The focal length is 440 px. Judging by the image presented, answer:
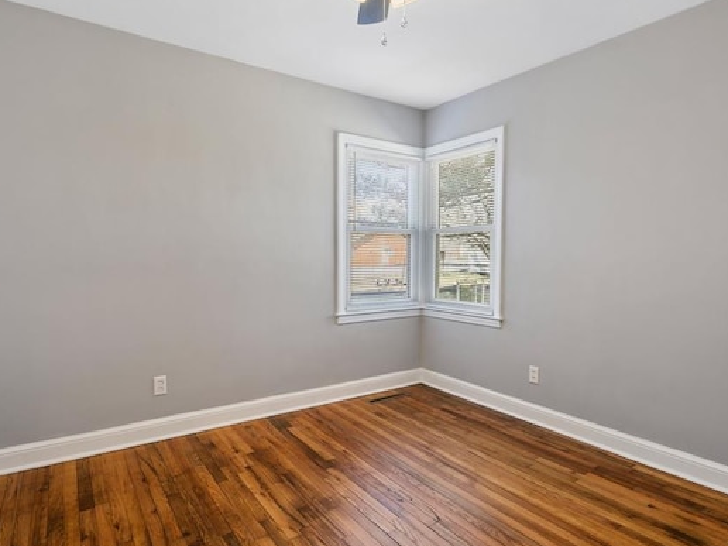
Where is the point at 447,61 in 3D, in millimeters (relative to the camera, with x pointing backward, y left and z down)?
(-3096, -598, -1491)

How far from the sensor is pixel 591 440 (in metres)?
2.79

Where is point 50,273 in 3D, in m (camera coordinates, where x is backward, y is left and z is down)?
(-2.65, 1.81, 0.00)

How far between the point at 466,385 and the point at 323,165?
7.21 ft

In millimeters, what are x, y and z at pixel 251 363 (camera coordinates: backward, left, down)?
(-3332, 832, 678)

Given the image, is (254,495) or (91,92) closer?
(254,495)

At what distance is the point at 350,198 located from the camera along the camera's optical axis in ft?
12.4

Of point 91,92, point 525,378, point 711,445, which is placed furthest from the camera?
point 525,378

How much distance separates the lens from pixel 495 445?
2797mm

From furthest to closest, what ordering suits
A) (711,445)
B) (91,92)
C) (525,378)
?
(525,378)
(91,92)
(711,445)

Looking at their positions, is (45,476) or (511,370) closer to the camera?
(45,476)

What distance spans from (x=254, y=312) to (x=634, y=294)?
8.46 ft

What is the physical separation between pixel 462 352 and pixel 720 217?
2.10 meters

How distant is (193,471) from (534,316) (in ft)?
8.06

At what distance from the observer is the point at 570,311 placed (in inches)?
116

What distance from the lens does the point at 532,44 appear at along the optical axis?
110 inches

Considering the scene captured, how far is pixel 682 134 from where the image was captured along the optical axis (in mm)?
2370

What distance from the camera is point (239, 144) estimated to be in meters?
3.24

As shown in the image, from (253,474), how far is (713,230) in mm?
2842

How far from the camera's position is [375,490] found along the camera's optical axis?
7.54ft

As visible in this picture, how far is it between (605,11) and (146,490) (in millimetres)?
3604

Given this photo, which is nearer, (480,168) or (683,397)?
(683,397)

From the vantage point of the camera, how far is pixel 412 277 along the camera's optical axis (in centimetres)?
422
